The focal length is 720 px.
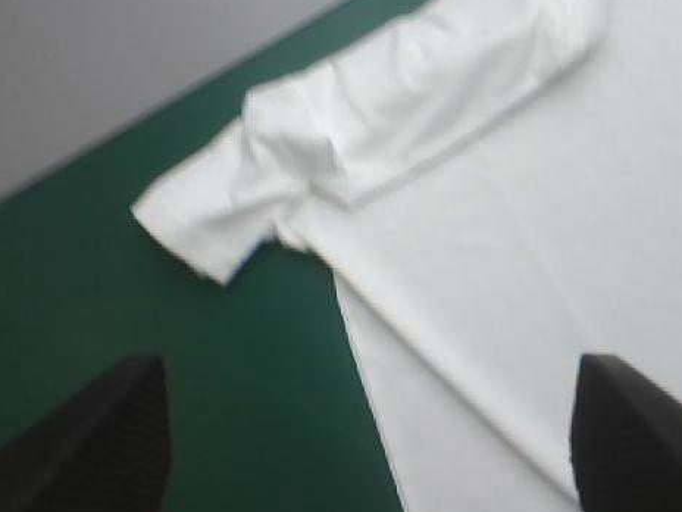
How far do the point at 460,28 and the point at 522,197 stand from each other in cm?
11.4

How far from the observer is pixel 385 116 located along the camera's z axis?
0.449m

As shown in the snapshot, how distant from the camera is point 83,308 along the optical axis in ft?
1.643

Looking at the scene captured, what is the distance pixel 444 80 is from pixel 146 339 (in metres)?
0.252

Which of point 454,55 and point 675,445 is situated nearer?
point 675,445

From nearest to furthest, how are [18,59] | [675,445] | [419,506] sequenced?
[675,445] → [419,506] → [18,59]

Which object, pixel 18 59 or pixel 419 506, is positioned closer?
pixel 419 506

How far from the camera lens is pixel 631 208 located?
41.3 centimetres

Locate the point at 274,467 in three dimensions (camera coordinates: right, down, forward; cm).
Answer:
(-3.8, 12.1, 42.9)

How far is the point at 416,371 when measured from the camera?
419 millimetres

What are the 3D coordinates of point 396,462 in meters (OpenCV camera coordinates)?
(0.030, 0.113, 0.406)

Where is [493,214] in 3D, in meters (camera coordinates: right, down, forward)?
(0.092, -0.025, 0.436)

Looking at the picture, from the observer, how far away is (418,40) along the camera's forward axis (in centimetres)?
45.3

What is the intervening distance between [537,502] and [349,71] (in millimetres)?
277

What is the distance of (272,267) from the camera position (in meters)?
0.469

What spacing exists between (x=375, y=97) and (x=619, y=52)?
0.154m

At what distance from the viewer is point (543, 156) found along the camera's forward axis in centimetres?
43.7

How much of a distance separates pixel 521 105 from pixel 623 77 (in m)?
0.063

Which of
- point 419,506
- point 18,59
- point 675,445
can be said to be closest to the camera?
point 675,445

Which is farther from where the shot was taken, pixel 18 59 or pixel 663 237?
pixel 18 59

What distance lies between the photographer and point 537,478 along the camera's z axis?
1.257 ft

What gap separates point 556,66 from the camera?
0.436m

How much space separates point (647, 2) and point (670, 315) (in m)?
0.200
